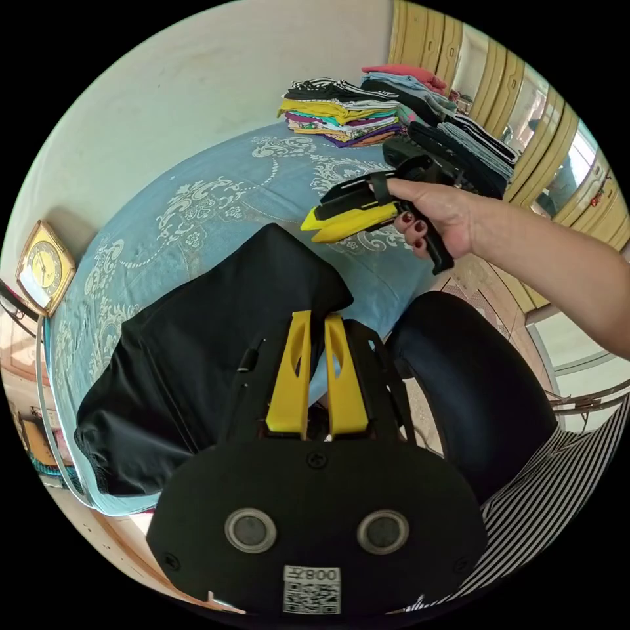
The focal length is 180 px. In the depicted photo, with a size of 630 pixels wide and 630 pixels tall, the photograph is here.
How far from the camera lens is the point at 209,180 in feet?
2.171

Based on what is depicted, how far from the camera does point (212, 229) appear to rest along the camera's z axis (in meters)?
0.557

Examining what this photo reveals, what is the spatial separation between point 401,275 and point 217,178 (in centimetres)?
94.7

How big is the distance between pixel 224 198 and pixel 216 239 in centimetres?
24.1

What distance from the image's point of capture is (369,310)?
44.5cm

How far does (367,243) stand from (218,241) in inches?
18.87

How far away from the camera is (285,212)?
1.854ft

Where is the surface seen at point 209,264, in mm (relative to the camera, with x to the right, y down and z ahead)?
(-344, -185, 514)

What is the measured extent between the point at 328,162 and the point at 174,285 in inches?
33.01

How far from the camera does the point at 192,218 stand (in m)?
0.584

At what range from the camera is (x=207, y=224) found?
1.858ft

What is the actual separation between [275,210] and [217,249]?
0.238 meters

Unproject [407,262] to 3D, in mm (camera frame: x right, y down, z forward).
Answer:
(259, -174, 483)

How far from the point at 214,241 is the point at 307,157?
63.2 cm

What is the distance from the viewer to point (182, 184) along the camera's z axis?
2.190 ft

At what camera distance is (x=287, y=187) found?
24.04 inches

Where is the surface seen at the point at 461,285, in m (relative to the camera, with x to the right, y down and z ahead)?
(1.421, -0.364, 1.494)

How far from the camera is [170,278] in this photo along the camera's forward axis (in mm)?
511
